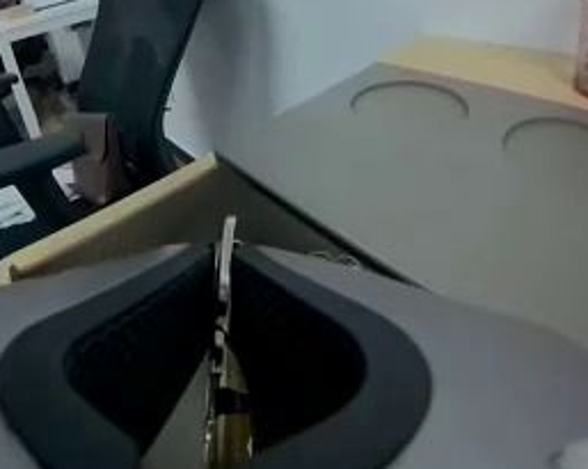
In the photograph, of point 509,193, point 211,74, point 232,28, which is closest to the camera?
point 509,193

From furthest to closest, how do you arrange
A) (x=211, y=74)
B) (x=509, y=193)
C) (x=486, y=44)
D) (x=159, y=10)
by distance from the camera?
(x=211, y=74) → (x=159, y=10) → (x=486, y=44) → (x=509, y=193)

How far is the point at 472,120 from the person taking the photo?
0.693 ft

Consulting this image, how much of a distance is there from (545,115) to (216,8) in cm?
85.5

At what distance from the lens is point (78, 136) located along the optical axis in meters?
0.469

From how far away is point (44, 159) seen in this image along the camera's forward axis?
43.7cm

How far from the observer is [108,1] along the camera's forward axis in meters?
0.733

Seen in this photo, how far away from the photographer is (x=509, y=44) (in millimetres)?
411

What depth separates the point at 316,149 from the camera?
21.7 cm

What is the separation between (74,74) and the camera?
2.078 meters

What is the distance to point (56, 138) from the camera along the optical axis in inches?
18.13

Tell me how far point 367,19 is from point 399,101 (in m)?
0.398

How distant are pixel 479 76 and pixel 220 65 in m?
0.766

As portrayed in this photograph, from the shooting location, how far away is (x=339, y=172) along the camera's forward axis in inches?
7.87

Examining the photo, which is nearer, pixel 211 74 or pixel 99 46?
pixel 99 46

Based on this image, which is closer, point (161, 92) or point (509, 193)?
point (509, 193)

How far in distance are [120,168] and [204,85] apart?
47.1 centimetres

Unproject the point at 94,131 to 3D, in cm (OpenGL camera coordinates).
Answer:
(-42.5, 19.4, -64.3)

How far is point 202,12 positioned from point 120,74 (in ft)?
1.038

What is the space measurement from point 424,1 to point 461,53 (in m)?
0.117

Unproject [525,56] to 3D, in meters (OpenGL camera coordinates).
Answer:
(0.317, 0.202, -0.385)

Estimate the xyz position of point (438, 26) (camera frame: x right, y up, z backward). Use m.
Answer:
(0.238, 0.297, -0.457)

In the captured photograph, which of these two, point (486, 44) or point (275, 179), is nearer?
point (275, 179)
